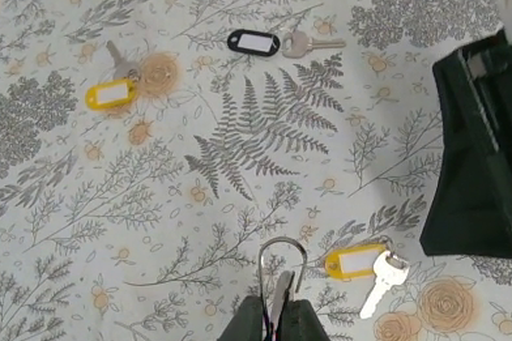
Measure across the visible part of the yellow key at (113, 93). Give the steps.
Real size ≈ 4.6 cm
Edges: (87, 101), (135, 88)
Size in the image = sqrt((135 - 87)^2 + (101 - 88)^2) = 50 px
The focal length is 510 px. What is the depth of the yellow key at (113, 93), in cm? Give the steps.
Depth = focal length * real size / size in the image = 510 * 4.6 / 50 = 46.9 cm
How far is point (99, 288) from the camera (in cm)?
41.5
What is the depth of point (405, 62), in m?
0.412
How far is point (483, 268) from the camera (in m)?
0.366
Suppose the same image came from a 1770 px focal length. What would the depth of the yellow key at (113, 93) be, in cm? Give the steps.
Depth = focal length * real size / size in the image = 1770 * 4.6 / 50 = 162.8 cm
